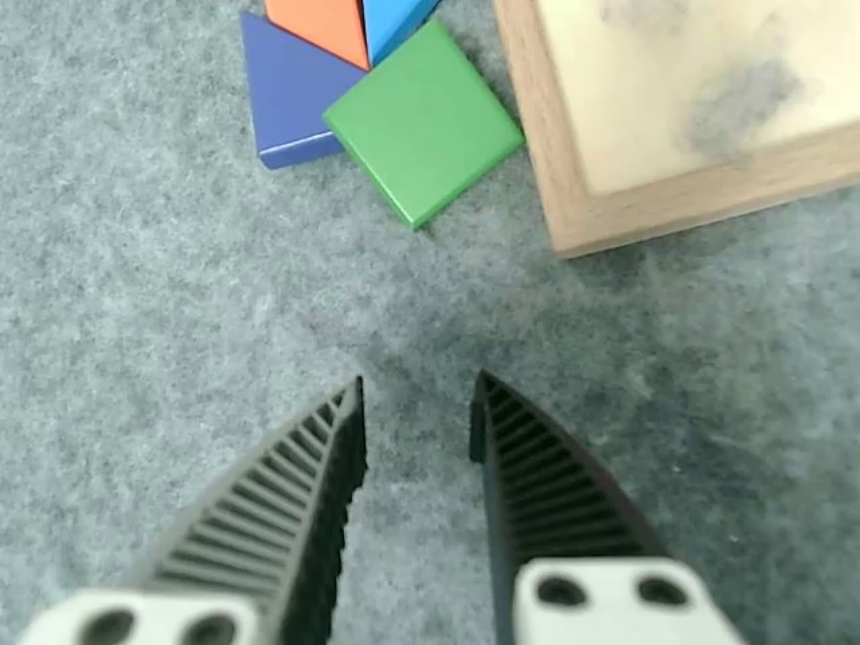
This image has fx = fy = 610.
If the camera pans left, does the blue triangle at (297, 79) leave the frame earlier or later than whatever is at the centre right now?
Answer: later
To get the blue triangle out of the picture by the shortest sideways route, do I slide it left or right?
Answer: left
